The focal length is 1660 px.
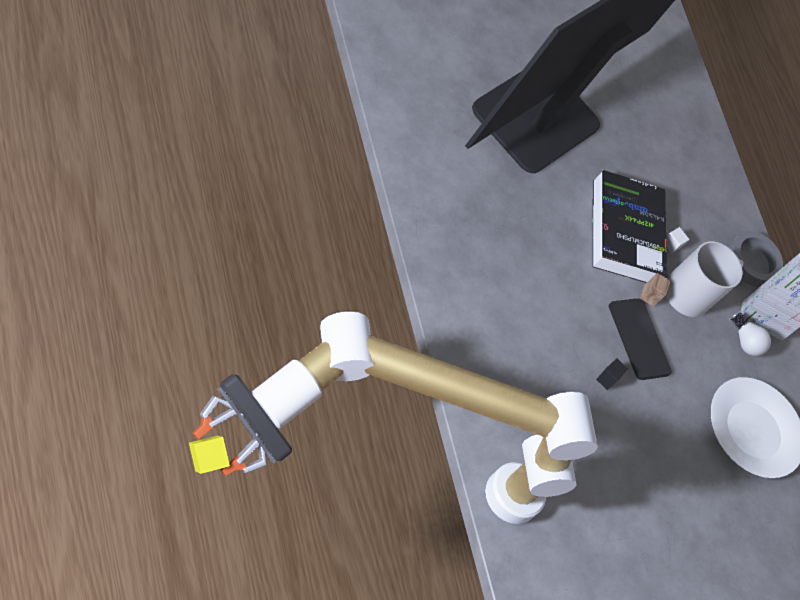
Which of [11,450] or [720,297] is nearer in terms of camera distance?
[720,297]

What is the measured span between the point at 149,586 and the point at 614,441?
0.912m

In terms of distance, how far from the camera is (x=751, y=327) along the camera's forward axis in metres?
2.885

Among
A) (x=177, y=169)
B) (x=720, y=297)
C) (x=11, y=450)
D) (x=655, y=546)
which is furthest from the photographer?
(x=177, y=169)

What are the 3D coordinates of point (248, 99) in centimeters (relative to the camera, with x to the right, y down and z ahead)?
(-33.3, -44.0, 364.6)

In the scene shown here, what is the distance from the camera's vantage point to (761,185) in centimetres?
415.4

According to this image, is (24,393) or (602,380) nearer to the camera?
(602,380)

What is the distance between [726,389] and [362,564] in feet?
2.681

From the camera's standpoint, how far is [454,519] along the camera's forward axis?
3340mm

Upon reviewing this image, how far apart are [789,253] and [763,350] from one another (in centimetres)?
125.9

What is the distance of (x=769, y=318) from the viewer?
2919 millimetres

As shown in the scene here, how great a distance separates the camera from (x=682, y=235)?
9.663ft

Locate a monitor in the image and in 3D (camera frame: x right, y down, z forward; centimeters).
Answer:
[564, 76], at (28.0, -38.0, 282.5)

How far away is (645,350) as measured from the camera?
9.226ft

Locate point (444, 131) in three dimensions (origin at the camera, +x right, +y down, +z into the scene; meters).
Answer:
(0.077, -0.293, 2.882)

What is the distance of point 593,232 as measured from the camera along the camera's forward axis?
9.527 ft

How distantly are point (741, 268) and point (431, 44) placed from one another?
0.676 metres

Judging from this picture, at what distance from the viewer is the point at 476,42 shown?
3015 millimetres
